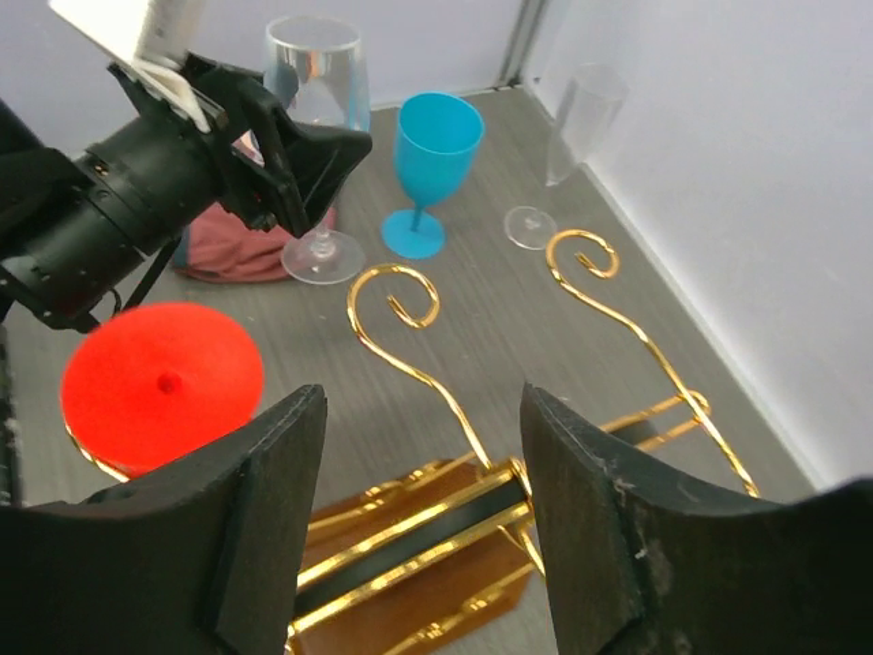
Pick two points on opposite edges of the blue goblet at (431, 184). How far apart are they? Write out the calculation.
Physical size: about 18.1 cm
Opposite edges: (421, 257), (445, 93)
Apparent size = sqrt((445 - 421)^2 + (257 - 93)^2) = 166 px
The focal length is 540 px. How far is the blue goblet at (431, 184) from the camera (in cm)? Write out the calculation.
Distance = focal length * physical size / apparent size = 540 * 18.1 / 166 = 58.9 cm
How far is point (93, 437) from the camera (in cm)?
19.8
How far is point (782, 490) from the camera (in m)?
0.553
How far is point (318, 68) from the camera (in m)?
0.314
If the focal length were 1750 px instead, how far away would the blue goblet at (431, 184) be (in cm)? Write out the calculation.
Distance = focal length * physical size / apparent size = 1750 * 18.1 / 166 = 190.8 cm
